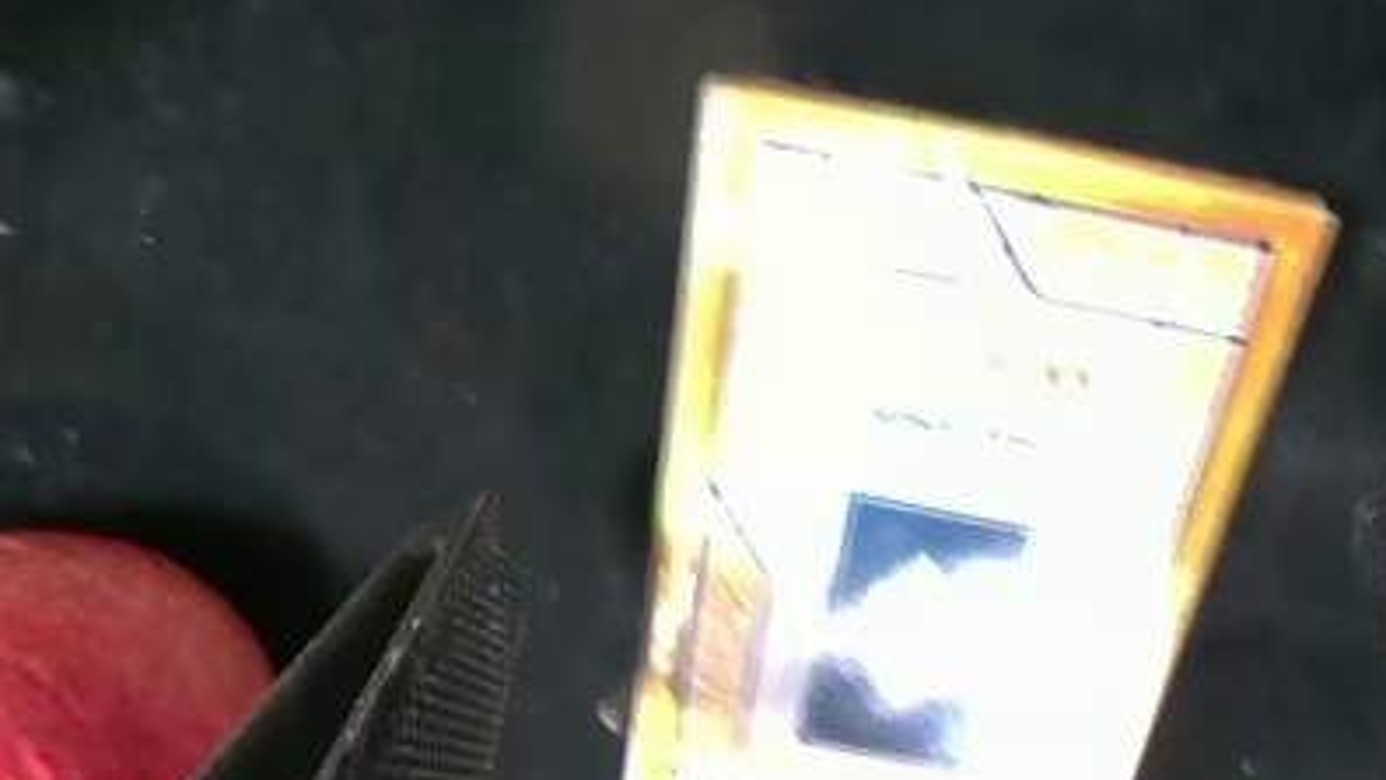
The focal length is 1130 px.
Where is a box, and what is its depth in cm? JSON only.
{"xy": [988, 320], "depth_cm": 11.7}
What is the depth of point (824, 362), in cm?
12.0
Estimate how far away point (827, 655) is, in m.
0.137
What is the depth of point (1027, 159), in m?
0.110
